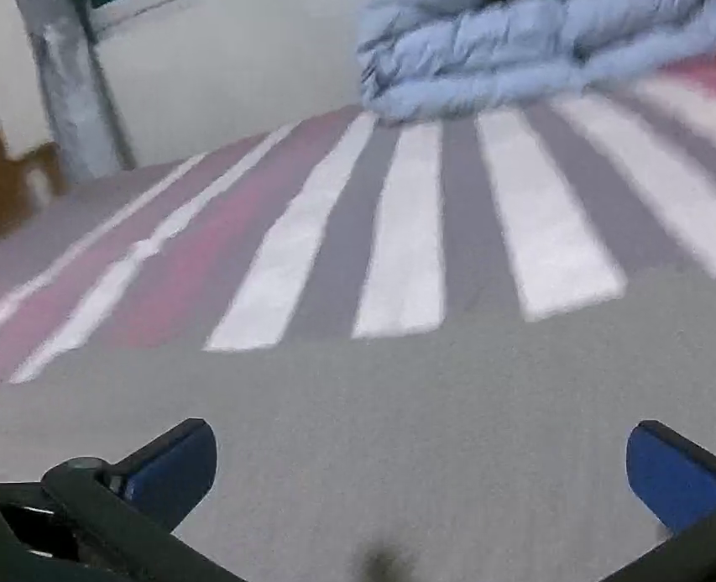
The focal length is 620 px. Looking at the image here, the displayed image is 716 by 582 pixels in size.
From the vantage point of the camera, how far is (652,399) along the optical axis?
0.234 metres

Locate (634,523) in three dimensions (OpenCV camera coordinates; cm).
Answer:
(9.2, 8.0, 18.7)

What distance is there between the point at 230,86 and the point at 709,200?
1564 millimetres

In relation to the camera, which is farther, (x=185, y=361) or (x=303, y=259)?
(x=303, y=259)

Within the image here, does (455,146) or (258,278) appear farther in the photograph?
(455,146)

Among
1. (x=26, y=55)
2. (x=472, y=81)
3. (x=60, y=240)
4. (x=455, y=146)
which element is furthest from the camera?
(x=26, y=55)

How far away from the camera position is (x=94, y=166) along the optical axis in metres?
1.703

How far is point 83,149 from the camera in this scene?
168.6cm

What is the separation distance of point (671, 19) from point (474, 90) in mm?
308

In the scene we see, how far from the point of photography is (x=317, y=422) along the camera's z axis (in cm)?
30.0

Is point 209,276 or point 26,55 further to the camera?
point 26,55

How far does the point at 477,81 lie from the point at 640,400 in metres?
0.649

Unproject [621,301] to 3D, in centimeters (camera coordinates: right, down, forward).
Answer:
(13.7, 0.6, 30.6)

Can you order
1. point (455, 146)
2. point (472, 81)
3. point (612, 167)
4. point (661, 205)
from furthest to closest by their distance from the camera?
1. point (472, 81)
2. point (455, 146)
3. point (612, 167)
4. point (661, 205)

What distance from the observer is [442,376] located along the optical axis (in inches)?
11.94

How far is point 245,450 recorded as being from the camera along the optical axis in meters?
0.295

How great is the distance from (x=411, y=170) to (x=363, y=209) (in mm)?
91

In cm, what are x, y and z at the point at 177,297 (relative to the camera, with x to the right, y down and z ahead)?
(-15.2, 0.6, 51.1)

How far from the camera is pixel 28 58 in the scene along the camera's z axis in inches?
65.89

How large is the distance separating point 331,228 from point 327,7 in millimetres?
1293

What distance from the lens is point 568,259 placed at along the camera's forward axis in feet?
1.193

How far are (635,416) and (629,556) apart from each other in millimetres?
69

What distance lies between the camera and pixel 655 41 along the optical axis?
0.742 m
